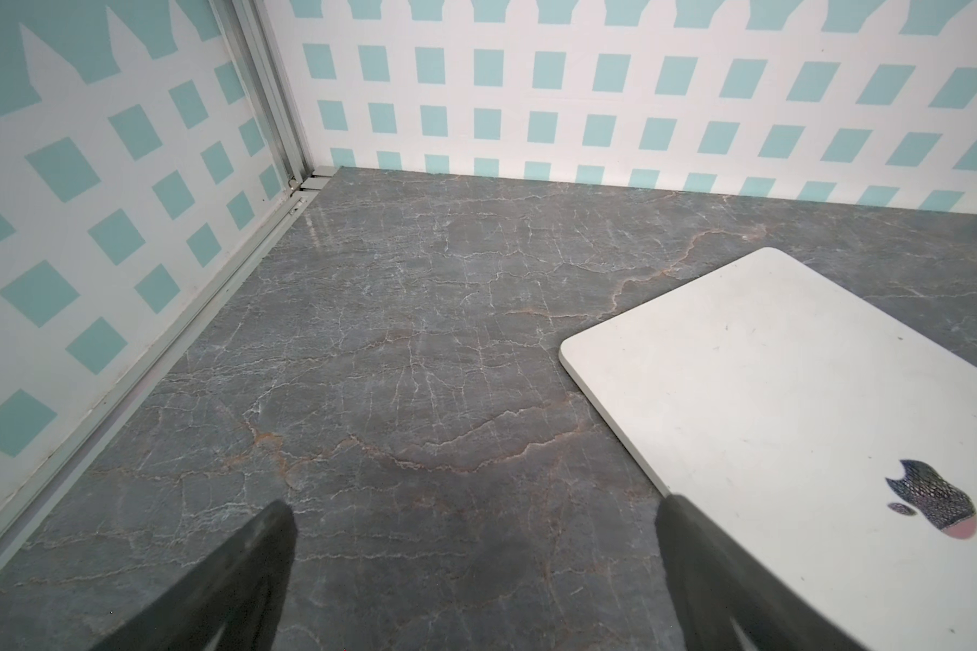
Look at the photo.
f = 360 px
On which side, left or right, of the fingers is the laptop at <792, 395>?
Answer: Confirmed: right.
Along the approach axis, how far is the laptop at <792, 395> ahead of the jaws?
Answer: Roughly 10.6 centimeters ahead of the tips.
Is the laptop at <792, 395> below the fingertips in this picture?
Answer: No.
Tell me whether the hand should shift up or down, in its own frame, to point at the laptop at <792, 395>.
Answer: Move down.
